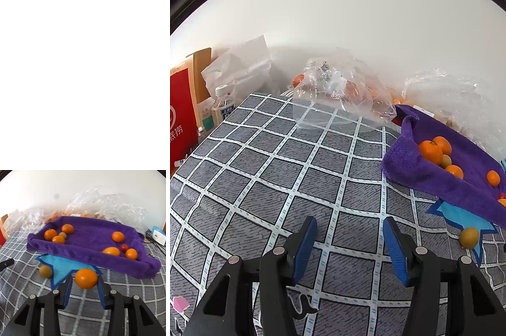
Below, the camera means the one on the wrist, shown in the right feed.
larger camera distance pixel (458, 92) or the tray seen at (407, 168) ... pixel (458, 92)
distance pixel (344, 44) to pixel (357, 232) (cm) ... 47
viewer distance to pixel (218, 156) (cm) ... 15
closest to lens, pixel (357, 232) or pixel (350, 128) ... pixel (357, 232)
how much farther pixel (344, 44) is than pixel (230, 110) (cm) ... 8
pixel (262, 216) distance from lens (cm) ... 12
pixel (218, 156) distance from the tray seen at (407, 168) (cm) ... 22
